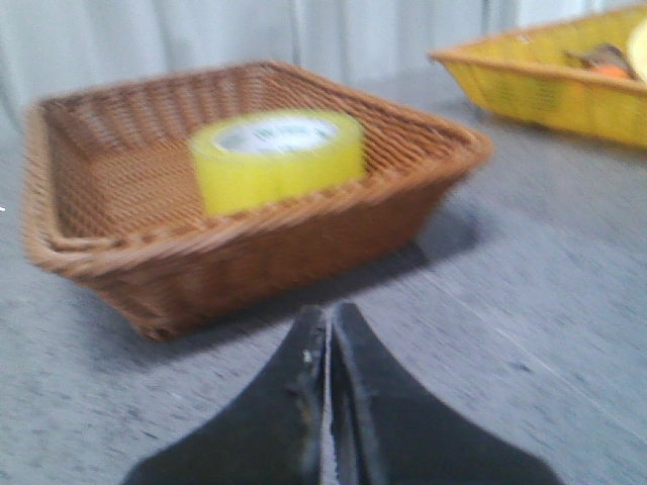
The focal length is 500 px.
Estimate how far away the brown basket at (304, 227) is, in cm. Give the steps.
Real size ~ 23.0 cm
Opposite edges: (24, 232), (490, 150)
Apparent size = sqrt((490 - 24)**2 + (232 - 150)**2) = 473 px
Distance from the camera = focal length * real size / apparent size = 500 * 23.0 / 473 = 24.3 cm
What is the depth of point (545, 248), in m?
0.302
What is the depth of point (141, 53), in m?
0.582
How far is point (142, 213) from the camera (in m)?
0.352
